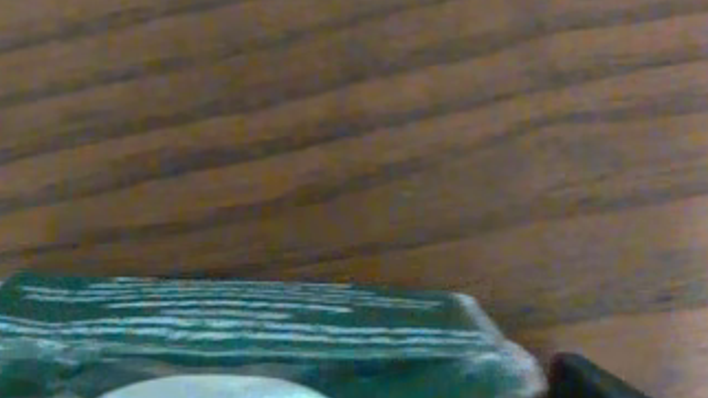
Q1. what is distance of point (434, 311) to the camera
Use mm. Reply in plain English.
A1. The z-distance from the camera to point (434, 311) is 89 millimetres.

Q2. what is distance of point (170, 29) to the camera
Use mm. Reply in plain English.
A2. The distance from the camera to point (170, 29) comes out to 91 millimetres.

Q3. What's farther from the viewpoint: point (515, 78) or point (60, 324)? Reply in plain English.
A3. Of point (515, 78) and point (60, 324), the one farther from the camera is point (515, 78).

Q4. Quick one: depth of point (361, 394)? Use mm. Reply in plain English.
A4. The range from the camera to point (361, 394) is 74 millimetres.

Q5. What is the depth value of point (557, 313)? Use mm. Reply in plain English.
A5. In this image, the depth of point (557, 313) is roughly 104 millimetres.

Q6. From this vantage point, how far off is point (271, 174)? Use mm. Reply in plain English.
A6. From the viewpoint of this photo, point (271, 174) is 96 millimetres away.

